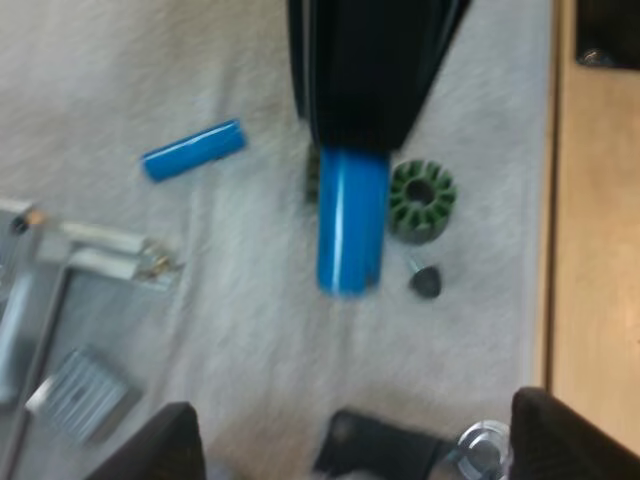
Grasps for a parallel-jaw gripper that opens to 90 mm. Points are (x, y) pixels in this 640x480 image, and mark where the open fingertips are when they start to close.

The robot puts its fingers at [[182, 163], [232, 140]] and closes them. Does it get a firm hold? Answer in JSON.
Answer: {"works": false, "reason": "too_narrow"}

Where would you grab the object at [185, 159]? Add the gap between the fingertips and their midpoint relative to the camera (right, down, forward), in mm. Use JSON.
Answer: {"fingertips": [[187, 129], [207, 182]], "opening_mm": 39, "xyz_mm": [-85, -60, 384]}

